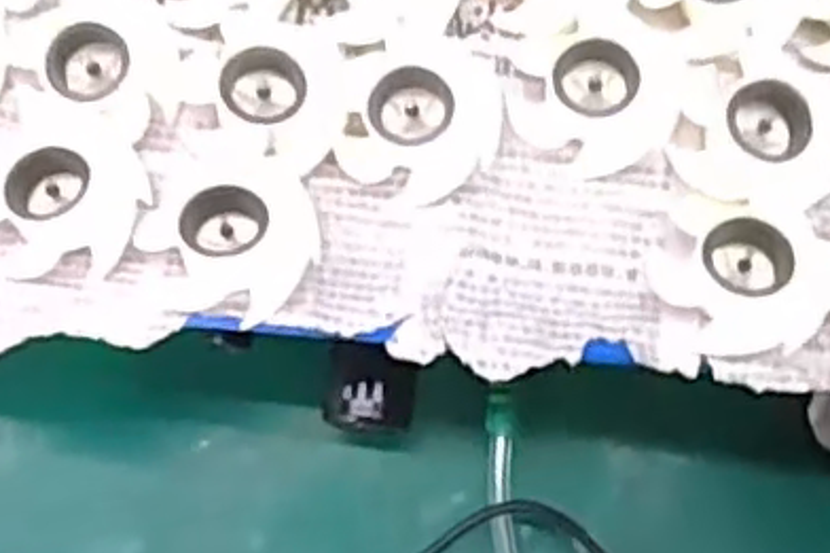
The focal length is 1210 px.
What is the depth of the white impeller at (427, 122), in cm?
31.8
